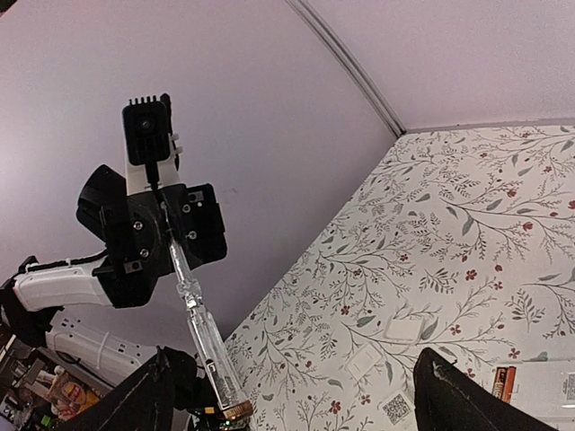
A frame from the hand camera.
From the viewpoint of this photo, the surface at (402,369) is 12.8 in away.
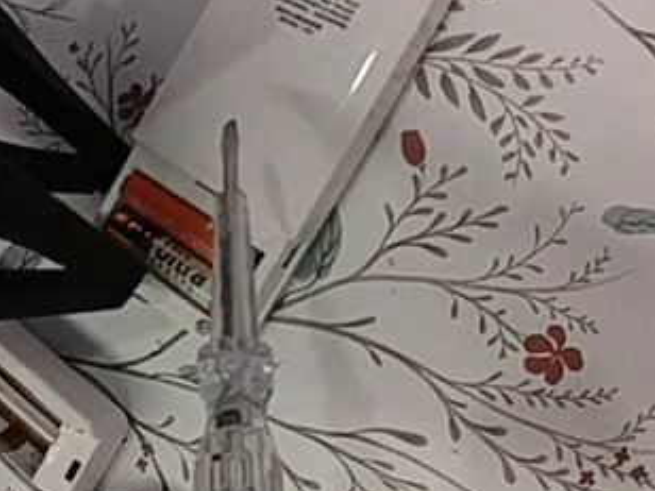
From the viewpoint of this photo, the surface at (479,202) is 7.0 in away.
